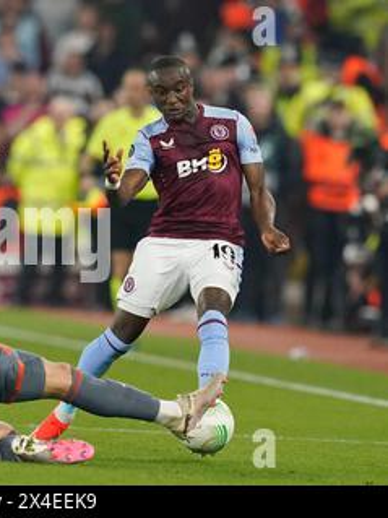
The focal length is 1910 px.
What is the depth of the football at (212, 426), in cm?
996.9
